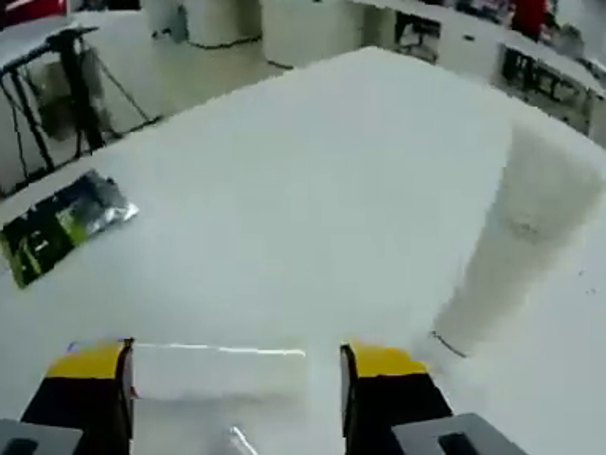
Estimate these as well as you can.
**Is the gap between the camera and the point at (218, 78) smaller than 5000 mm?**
yes

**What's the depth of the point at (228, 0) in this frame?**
118.0 in

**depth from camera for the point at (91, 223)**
12.2 in

